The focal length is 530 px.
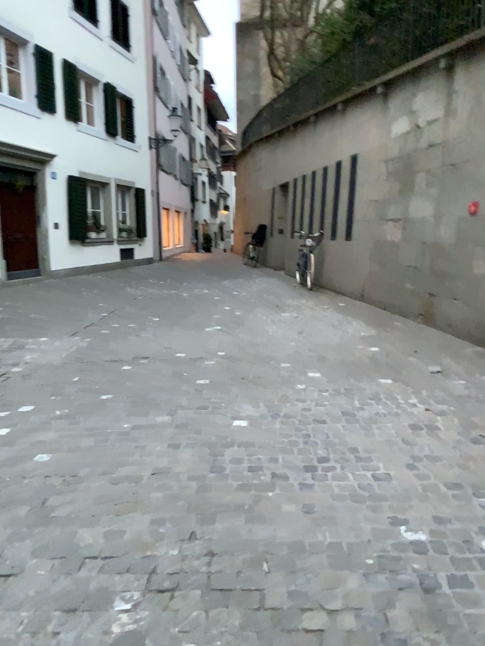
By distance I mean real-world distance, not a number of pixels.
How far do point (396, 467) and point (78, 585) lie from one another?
1.63 metres

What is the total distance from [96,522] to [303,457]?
1.14 meters

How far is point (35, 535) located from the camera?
2.28 metres

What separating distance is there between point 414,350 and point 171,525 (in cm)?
326

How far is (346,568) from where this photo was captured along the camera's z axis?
1.98m

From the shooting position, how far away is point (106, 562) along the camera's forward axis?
2066 mm

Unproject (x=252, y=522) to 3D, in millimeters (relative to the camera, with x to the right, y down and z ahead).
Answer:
(48, 893, 2297)

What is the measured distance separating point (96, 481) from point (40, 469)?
400mm

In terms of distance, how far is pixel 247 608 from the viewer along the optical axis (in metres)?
1.79

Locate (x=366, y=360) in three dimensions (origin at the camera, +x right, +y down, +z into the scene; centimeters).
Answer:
(110, 40, 467)

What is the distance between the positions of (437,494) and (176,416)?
1.76 meters

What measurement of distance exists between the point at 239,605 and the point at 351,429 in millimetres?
1637

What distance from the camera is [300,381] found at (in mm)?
4227

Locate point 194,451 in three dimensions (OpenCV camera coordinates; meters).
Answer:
(-0.27, 0.78, 3.04)

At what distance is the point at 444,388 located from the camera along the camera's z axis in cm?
387

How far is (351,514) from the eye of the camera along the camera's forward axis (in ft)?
7.62

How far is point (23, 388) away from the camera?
432 centimetres

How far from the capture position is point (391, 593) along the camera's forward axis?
6.03 ft
